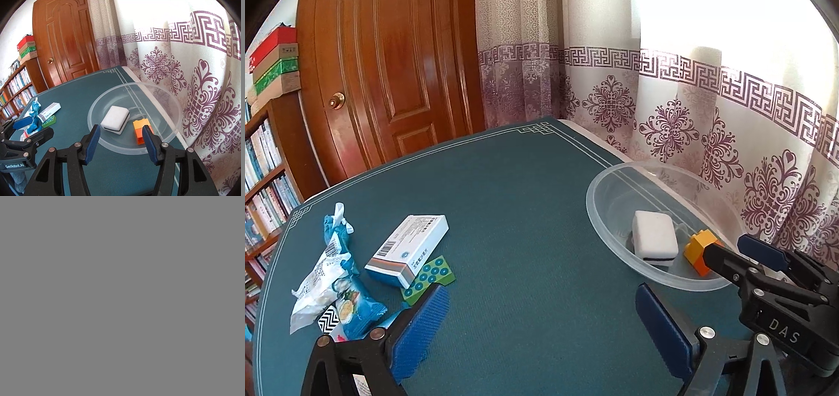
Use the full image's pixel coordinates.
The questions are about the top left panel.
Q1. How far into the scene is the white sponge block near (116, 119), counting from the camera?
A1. 8 inches.

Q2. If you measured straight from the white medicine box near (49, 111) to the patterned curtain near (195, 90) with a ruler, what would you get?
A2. 16 inches.

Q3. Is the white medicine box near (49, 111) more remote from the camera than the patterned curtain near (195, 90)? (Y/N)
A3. Y.

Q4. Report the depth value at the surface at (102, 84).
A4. 16 inches.

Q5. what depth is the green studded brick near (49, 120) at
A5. 10 inches.

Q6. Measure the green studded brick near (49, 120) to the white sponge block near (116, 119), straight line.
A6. 10 inches.

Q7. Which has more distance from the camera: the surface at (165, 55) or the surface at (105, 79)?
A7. The surface at (105, 79).

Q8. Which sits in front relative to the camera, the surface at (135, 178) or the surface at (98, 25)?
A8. The surface at (135, 178).

